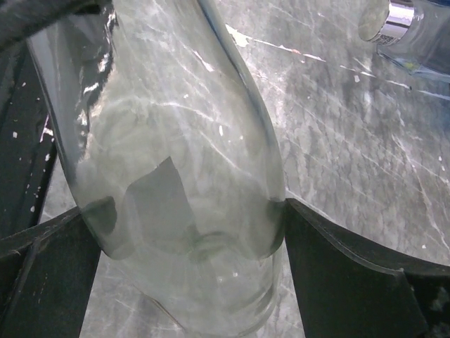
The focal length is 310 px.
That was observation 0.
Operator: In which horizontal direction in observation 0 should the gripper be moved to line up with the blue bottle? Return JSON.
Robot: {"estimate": "right"}
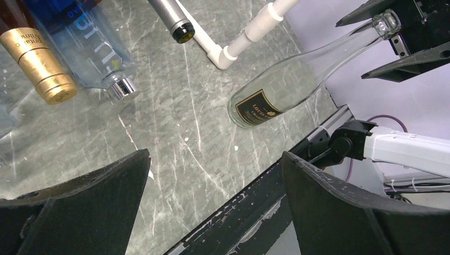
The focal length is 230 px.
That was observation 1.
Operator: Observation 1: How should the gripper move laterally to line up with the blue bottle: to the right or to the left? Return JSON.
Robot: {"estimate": "left"}
